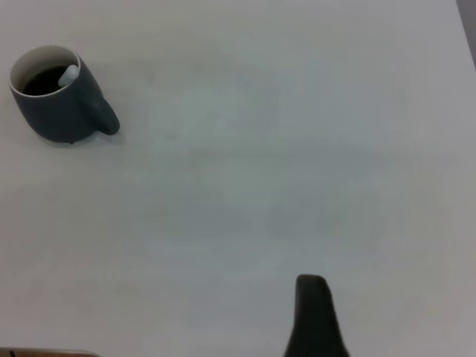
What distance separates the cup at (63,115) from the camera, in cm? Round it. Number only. 52
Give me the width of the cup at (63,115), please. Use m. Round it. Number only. 0.09
